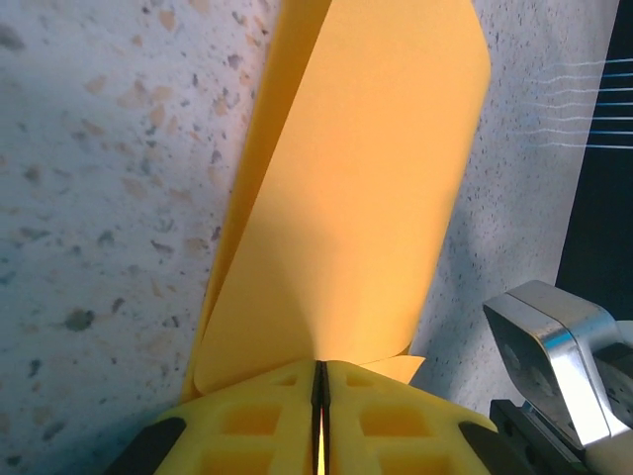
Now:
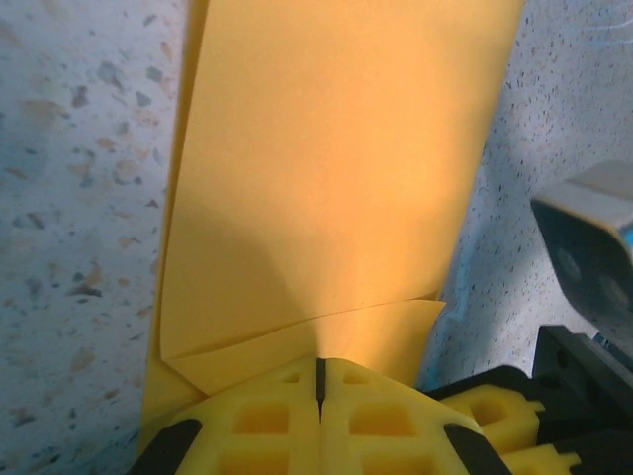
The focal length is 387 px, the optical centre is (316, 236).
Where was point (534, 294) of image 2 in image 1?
[480, 363]
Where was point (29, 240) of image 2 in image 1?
[169, 335]
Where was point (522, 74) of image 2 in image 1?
[478, 189]
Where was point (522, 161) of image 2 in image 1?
[476, 254]
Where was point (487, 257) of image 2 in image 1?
[448, 333]
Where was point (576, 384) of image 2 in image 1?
[521, 446]
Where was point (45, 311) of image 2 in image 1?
[167, 387]
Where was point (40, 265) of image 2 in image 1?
[171, 353]
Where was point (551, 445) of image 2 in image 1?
out of view
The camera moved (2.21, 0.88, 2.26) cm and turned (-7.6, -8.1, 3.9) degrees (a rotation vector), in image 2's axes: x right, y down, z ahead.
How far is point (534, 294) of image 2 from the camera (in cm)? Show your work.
Same point in image 1: (480, 363)
Lens distortion: small
Without the rotation = (480, 363) rotated by (7.6, 8.1, -3.9) degrees = (549, 302)
Shift in x = 549 - 534 = 15 px
Pixels from centre = 549 - 316 = 233 px
Depth = (focal length * move right - pixels from centre * move ahead) / shift = (387 * 2.21 - 233 * 2.26) / 15 = (855.27 - 526.58) / 15 = 328.69 / 15 = 21.9 cm
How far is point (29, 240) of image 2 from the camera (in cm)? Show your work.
Same point in image 1: (169, 335)
Lens distortion: small
Without the rotation = (169, 335) rotated by (7.6, 8.1, -3.9) degrees = (236, 286)
Shift in x = 236 - 29 = 207 px
Pixels from centre = 236 - 316 = -80 px
Depth = (focal length * move right - pixels from centre * move ahead) / shift = (387 * 2.21 - (-80) * 2.26) / 207 = (855.27 - (-180.8)) / 207 = 1036.07 / 207 = 5.0 cm
